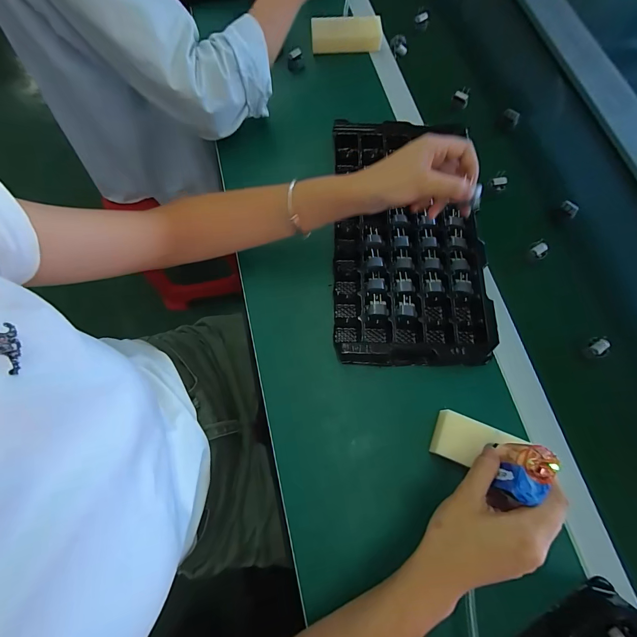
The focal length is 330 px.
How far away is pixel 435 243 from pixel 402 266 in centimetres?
6.0

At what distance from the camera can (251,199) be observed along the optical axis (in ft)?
1.201

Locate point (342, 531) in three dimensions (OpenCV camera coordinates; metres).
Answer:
(0.025, 0.226, 0.348)

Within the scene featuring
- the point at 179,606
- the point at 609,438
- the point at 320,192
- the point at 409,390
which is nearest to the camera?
the point at 320,192

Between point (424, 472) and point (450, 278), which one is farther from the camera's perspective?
point (450, 278)

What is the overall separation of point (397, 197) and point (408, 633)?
395 mm

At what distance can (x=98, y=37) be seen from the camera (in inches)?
15.57

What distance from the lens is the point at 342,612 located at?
31.4 cm

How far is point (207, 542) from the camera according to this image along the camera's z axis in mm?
467

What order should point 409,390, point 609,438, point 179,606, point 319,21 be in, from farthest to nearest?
point 179,606 > point 609,438 > point 319,21 > point 409,390

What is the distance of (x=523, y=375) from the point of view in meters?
0.383

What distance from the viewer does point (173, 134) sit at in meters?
0.570

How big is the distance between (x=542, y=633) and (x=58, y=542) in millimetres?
438

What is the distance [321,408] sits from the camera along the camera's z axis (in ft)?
1.317

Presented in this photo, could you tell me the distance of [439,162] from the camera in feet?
1.134

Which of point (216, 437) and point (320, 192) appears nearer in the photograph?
point (320, 192)

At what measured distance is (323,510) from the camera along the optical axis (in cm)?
35.9

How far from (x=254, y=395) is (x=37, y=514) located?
0.394 m

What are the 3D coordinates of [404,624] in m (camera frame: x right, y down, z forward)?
(0.073, 0.261, 0.280)

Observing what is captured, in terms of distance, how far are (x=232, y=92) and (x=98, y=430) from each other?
43.0cm

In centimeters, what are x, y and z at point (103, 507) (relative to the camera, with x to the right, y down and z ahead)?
(-13.8, 12.1, 21.0)

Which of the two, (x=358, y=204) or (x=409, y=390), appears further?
(x=409, y=390)

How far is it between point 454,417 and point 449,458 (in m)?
0.044
